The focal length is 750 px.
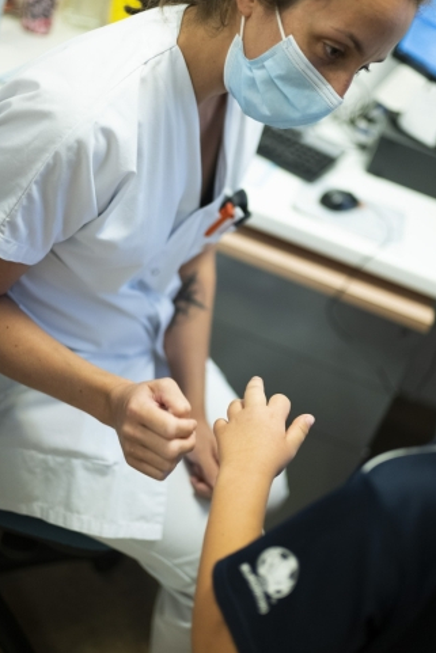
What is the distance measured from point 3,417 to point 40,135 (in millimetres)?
413

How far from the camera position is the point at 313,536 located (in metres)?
0.64

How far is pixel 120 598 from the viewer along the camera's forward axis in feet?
5.26

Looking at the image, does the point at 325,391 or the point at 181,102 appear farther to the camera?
the point at 325,391

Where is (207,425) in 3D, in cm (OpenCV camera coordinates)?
(-2, 17, 127)

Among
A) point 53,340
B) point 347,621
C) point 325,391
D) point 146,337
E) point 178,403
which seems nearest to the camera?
point 347,621

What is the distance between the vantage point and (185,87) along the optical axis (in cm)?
98

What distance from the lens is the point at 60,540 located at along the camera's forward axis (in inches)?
42.0

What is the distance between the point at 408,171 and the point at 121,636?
115 cm

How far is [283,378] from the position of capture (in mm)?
2211

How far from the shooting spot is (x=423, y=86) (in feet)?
5.96

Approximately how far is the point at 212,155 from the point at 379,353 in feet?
4.44

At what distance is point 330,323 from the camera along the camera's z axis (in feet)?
7.79

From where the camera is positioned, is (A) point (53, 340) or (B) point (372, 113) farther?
(B) point (372, 113)

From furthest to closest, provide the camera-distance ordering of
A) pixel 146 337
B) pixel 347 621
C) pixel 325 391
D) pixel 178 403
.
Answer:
1. pixel 325 391
2. pixel 146 337
3. pixel 178 403
4. pixel 347 621

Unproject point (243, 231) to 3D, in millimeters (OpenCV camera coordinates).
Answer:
(52, -190, 1487)

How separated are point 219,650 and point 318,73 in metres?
0.69

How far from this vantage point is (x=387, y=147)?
1.61 meters

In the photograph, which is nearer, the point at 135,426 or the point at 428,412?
the point at 135,426

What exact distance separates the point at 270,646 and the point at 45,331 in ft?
1.83

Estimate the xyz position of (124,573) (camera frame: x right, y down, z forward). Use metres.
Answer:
(-0.20, 0.54, 1.65)

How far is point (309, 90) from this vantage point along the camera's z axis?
0.97 metres

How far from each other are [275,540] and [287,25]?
0.62m
